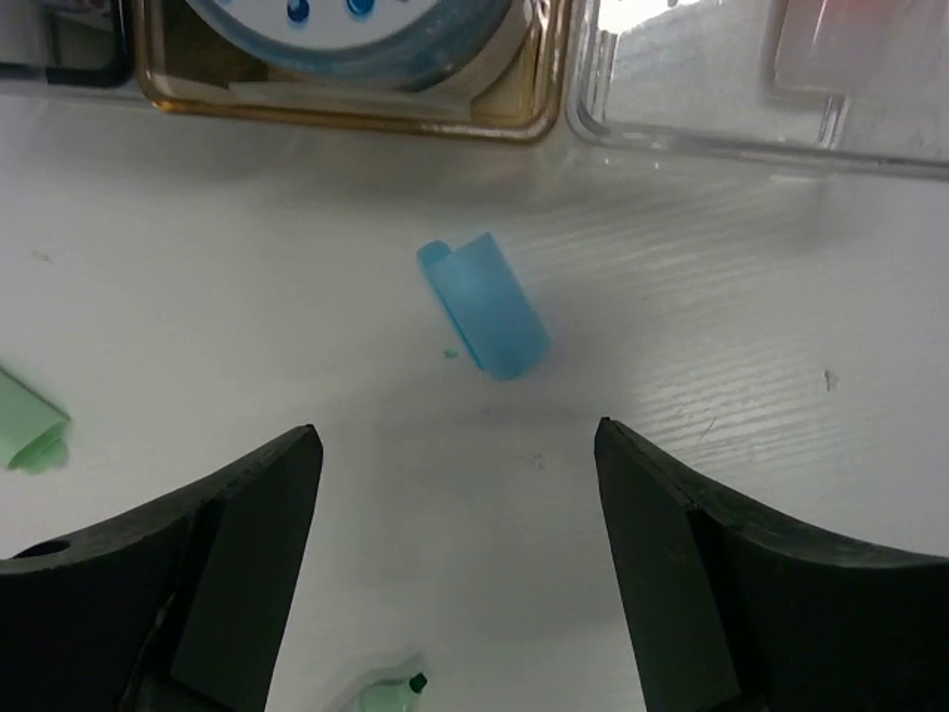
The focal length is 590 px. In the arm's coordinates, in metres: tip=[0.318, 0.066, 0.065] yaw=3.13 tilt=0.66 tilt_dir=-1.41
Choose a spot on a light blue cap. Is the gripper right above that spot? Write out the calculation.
Light blue cap: pixel (482, 309)
Where the gripper would land: (476, 394)
Gap right in the picture ≈ 0.004 m
Gap up in the picture ≈ 0.029 m
Picture right, in the arm's axes = (cos(yaw), sin(yaw)) = (cos(3.13), sin(3.13)) = (-1.000, 0.012)
Picture up, in the arm's axes = (-sin(yaw), cos(yaw)) = (-0.012, -1.000)
Move = gap right × picture right + gap up × picture up = 0.004 × (-1.000, 0.012) + 0.029 × (-0.012, -1.000) = (-0.004, -0.029) m
New position = tip + move = (0.318, 0.066) + (-0.004, -0.029) = (0.314, 0.037) m
Distance to move = √((-0.004)² + (-0.029)²) = 0.029 m
Lined up (within 0.02 m)? 0.029 ≥ 0.02, so no
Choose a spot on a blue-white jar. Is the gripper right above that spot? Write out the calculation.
Blue-white jar: pixel (356, 27)
Where the gripper would land: (476, 394)
Gap right in the picture ≈ -0.008 m
Gap up in the picture ≈ 0.083 m
Picture right, in the arm's axes = (cos(yaw), sin(yaw)) = (cos(3.13), sin(3.13)) = (-1.000, 0.012)
Picture up, in the arm's axes = (-sin(yaw), cos(yaw)) = (-0.012, -1.000)
Move = gap right × picture right + gap up × picture up = -0.008 × (-1.000, 0.012) + 0.083 × (-0.012, -1.000) = (0.007, -0.083) m
New position = tip + move = (0.318, 0.066) + (0.007, -0.083) = (0.325, -0.017) m
Distance to move = √(0.007² + (-0.083)²) = 0.083 m
Lined up (within 0.02 m)? 0.083 ≥ 0.02, so no
